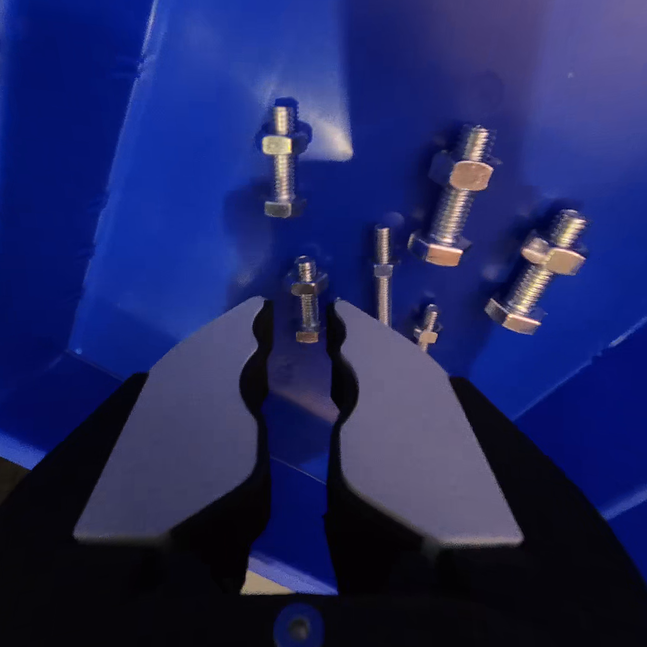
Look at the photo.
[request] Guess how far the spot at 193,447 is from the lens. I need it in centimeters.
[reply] about 7.4 centimeters
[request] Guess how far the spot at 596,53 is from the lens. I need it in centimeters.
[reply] about 11.5 centimeters
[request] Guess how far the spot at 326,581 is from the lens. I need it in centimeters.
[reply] about 18.5 centimeters
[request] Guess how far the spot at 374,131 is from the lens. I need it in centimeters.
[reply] about 13.0 centimeters
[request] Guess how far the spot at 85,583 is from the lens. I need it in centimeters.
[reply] about 5.4 centimeters
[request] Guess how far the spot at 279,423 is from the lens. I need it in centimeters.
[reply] about 20.0 centimeters
